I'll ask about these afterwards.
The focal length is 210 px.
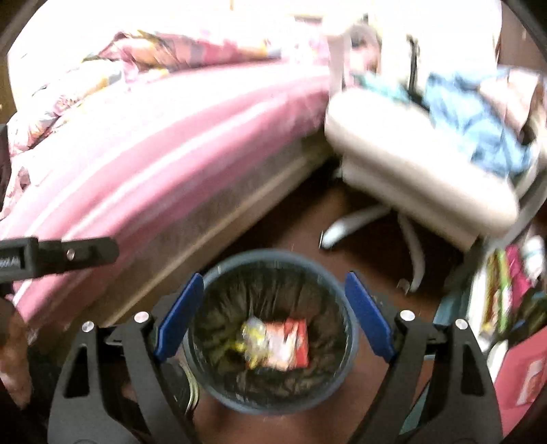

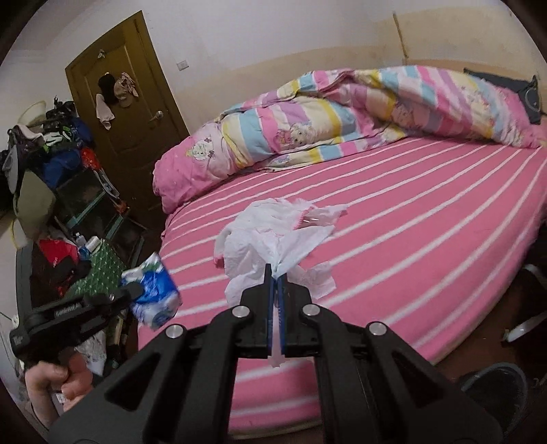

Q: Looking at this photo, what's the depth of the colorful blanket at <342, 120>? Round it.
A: roughly 64 cm
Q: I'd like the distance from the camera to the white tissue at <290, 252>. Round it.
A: roughly 12 cm
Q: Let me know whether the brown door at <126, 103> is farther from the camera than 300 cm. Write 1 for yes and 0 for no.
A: 0
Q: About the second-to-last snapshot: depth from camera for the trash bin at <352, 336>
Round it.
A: roughly 27 cm
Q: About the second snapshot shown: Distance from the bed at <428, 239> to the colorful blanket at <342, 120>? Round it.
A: roughly 51 cm
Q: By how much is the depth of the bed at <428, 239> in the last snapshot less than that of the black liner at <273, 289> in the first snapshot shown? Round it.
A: 14 cm
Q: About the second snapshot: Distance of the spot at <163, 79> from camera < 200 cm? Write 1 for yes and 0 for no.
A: 1
